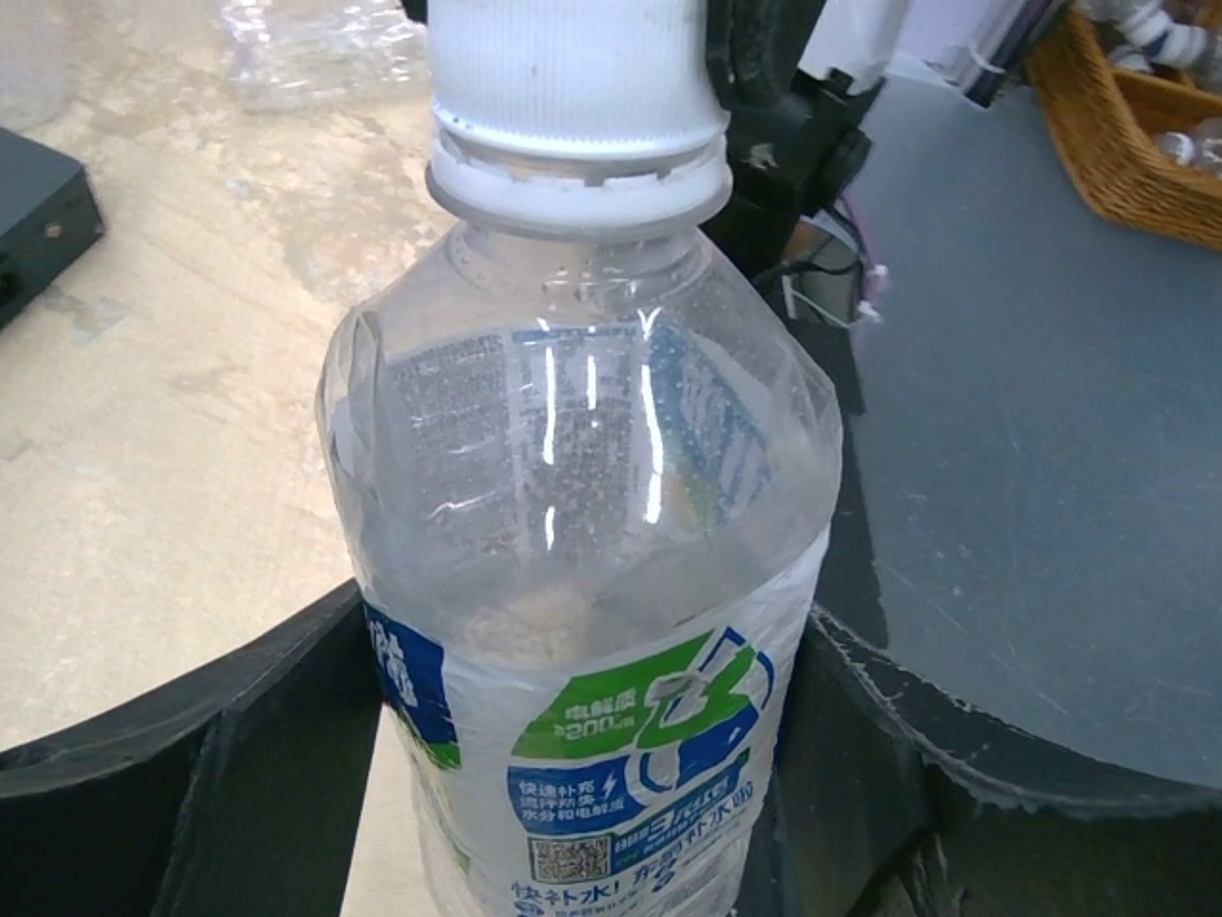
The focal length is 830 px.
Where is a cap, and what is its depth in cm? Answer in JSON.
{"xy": [577, 113], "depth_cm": 7.2}
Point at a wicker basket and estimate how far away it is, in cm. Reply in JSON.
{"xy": [1112, 106], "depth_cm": 64.8}
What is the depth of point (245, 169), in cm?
46.9
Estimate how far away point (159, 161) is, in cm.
45.6
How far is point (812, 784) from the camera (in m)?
0.107
